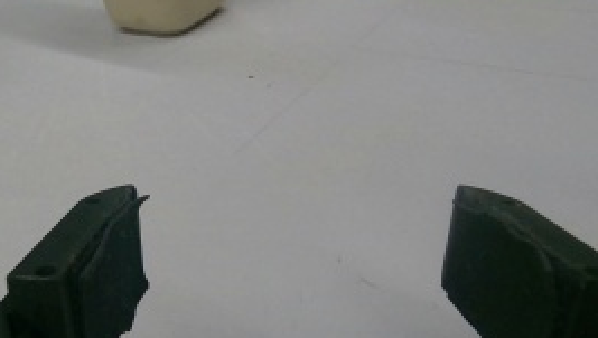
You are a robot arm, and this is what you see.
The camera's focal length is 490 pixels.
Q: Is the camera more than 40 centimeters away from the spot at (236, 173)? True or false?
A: False.
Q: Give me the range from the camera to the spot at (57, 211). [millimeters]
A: Approx. 211 millimeters.
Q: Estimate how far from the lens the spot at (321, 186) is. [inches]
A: Approx. 8.4 inches.
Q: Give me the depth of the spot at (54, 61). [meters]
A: Approx. 0.351 meters.
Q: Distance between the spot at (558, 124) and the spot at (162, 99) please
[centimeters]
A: Approx. 21.0 centimeters.
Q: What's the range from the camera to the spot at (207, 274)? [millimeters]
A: Approx. 176 millimeters.
